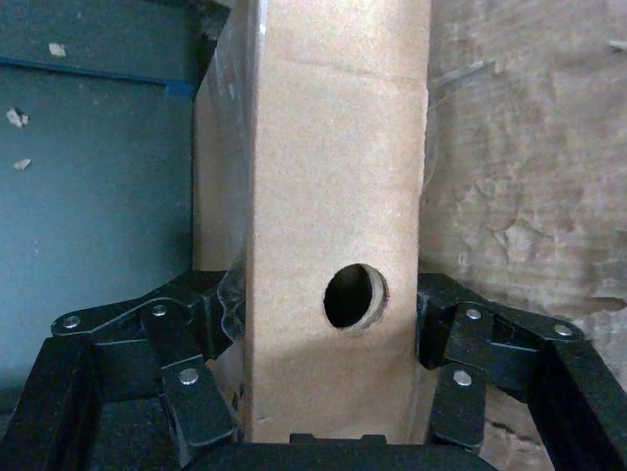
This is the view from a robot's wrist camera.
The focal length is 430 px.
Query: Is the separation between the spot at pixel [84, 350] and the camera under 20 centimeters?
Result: yes
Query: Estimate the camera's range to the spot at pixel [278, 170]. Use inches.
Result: It's about 4.3 inches away.
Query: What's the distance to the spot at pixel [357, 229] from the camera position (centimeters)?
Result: That's 11.8 centimeters.
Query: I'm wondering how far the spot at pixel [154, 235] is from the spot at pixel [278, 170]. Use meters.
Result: Roughly 0.185 meters.
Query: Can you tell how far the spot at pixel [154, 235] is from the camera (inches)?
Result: It's about 10.5 inches away.
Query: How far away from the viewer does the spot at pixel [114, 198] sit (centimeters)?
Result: 25.6 centimeters from the camera.
